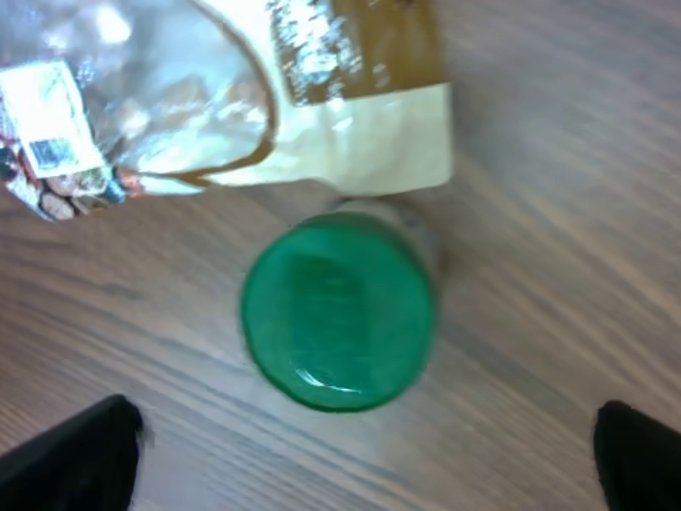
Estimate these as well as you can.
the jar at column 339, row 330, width Around 6.6 centimetres
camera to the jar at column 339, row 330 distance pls Around 14.9 centimetres
